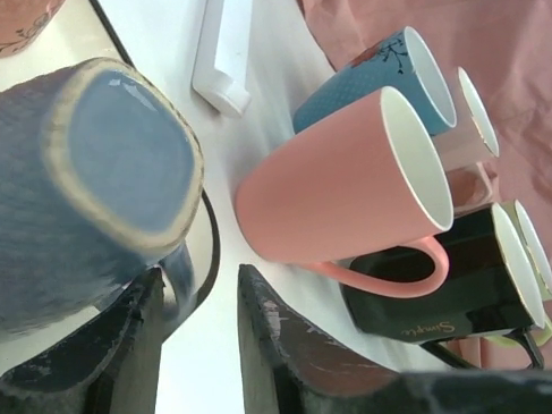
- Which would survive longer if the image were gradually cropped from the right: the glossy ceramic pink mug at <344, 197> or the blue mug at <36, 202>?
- The blue mug
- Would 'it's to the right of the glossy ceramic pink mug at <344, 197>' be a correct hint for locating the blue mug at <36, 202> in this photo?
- No
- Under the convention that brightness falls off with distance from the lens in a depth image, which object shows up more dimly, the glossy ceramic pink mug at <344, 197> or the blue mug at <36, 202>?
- The glossy ceramic pink mug
